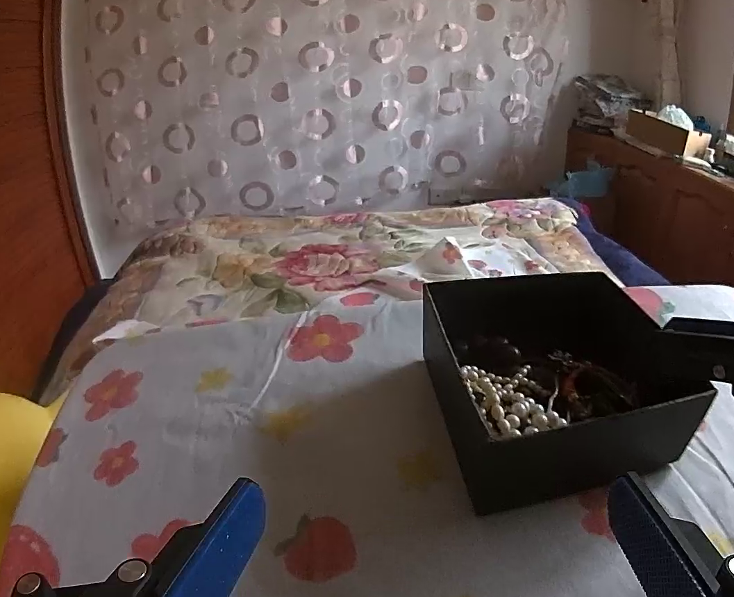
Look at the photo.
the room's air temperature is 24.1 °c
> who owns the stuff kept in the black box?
can't tell from the photo
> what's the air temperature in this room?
24.1 °c
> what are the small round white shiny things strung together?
pearl-like beads
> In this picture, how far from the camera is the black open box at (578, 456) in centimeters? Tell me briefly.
Roughly 15.9 centimetres.
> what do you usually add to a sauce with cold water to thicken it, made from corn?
cornstarch
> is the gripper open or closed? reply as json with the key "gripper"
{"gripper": "open"}
